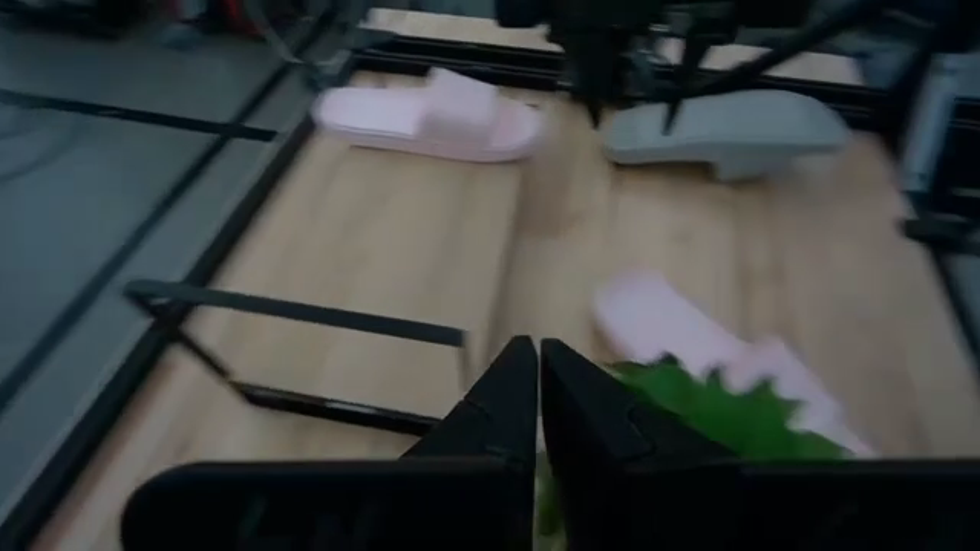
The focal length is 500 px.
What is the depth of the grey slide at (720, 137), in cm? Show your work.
Physical span: about 26.0 cm
Edge pixels: (605, 154), (842, 120)
Span in the image = sqrt((842 - 605)^2 + (154 - 120)^2) = 239 px
Depth = focal length * physical span / span in the image = 500 * 26.0 / 239 = 54.4 cm
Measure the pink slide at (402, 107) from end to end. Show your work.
Physical span: about 25.5 cm
Edge pixels: (322, 96), (542, 127)
Span in the image = sqrt((542 - 322)^2 + (127 - 96)^2) = 222 px
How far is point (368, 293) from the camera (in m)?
0.447
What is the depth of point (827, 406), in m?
0.378
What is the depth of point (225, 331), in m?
0.465
